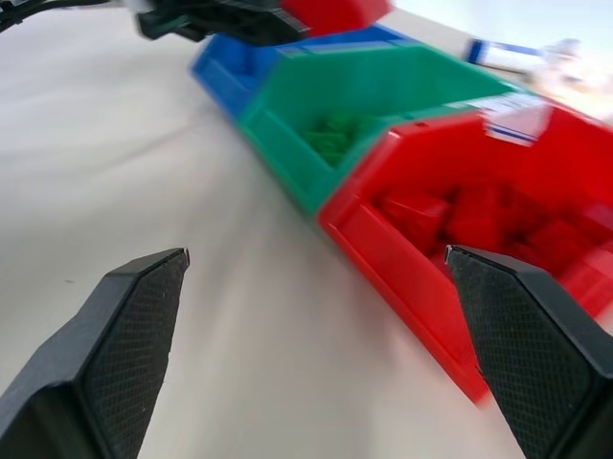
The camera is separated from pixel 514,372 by 7.2 centimetres.
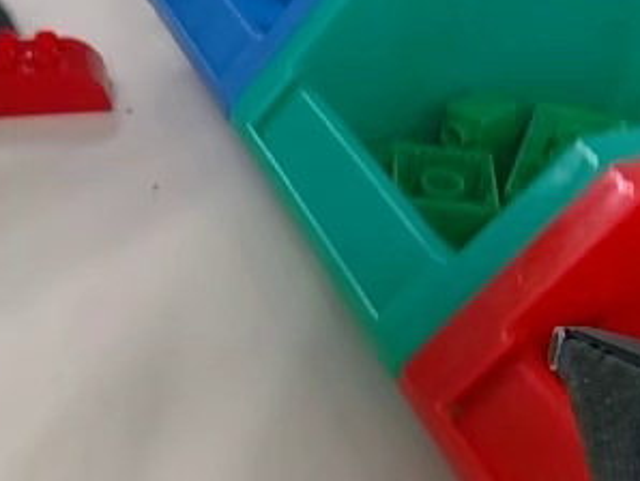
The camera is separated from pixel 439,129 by 30.2 centimetres.
